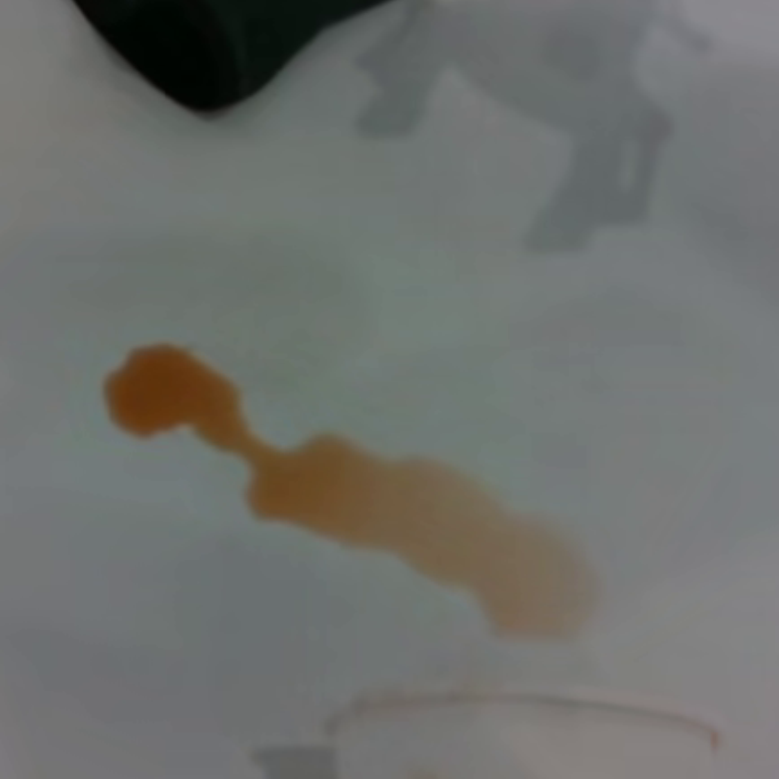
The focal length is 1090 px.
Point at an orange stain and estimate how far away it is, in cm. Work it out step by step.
Pixel: (417, 510)
Edges: (111, 375), (592, 606)
Size in the image = sqrt((592 - 111)**2 + (606 - 375)**2) = 534 px
True size ~ 13.3 cm
Distance = focal length * true size / size in the image = 1090 * 13.3 / 534 = 27.1 cm
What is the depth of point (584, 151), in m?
0.345
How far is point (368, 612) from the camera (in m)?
0.256
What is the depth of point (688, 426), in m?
0.290
